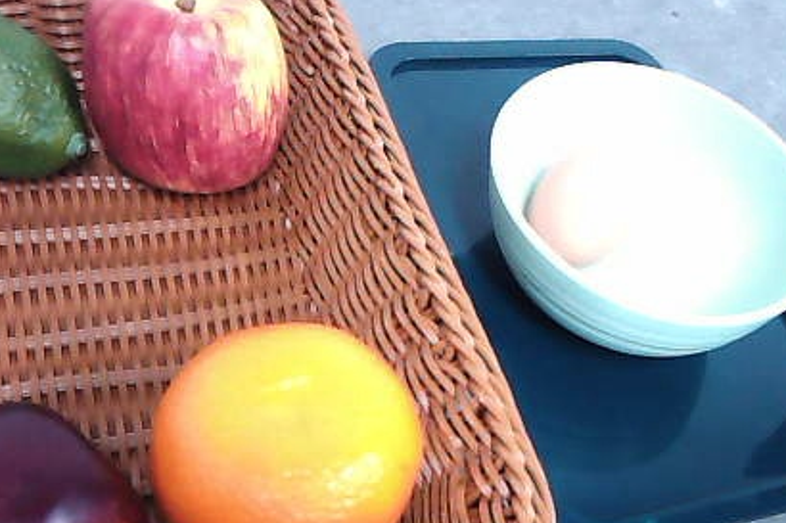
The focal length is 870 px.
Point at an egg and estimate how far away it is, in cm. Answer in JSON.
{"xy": [587, 207], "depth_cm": 37.1}
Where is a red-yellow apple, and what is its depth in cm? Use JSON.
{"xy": [183, 54], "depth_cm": 28.8}
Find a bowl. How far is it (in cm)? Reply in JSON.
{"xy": [723, 251], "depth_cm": 38.1}
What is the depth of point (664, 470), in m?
0.34
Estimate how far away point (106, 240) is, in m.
0.32
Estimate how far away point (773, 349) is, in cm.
39.0
